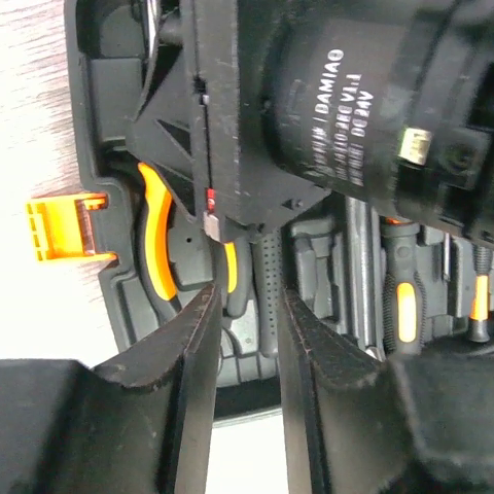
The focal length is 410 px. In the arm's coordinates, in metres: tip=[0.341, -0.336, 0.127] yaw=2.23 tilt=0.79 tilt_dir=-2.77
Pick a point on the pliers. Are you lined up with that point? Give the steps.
Pliers: pixel (231, 257)
Going straight down, the gripper lands at: (201, 253)
Offset right in the image ~ 0.012 m
Offset up in the image ~ 0.001 m
Image right, in the arm's axes = (cos(yaw), sin(yaw)) = (cos(2.23), sin(2.23)) = (-0.612, 0.790)
Image up, in the arm's axes = (-sin(yaw), cos(yaw)) = (-0.790, -0.612)
Move = offset right * image right + offset up * image up = 0.012 * (-0.612, 0.790) + 0.001 * (-0.790, -0.612) = (-0.008, 0.009) m
New position = tip + move = (0.341, -0.336) + (-0.008, 0.009) = (0.333, -0.327) m
Distance to move = sqrt((-0.008)**2 + 0.009**2) = 0.012 m
Lined up (within 0.02 m)? 0.012 < 0.02, so yes
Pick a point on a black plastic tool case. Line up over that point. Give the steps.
Black plastic tool case: pixel (333, 257)
Going straight down, the gripper lands at: (201, 253)
Offset right in the image ~ 0.077 m
Offset up in the image ~ -0.002 m
Image right, in the arm's axes = (cos(yaw), sin(yaw)) = (cos(2.23), sin(2.23)) = (-0.612, 0.790)
Image up, in the arm's axes = (-sin(yaw), cos(yaw)) = (-0.790, -0.612)
Move = offset right * image right + offset up * image up = 0.077 * (-0.612, 0.790) + (-0.002) * (-0.790, -0.612) = (-0.046, 0.062) m
New position = tip + move = (0.341, -0.336) + (-0.046, 0.062) = (0.295, -0.274) m
Distance to move = sqrt((-0.046)**2 + 0.062**2) = 0.077 m
Lined up before moving (within 0.02 m)? 0.077 >= 0.02, so no
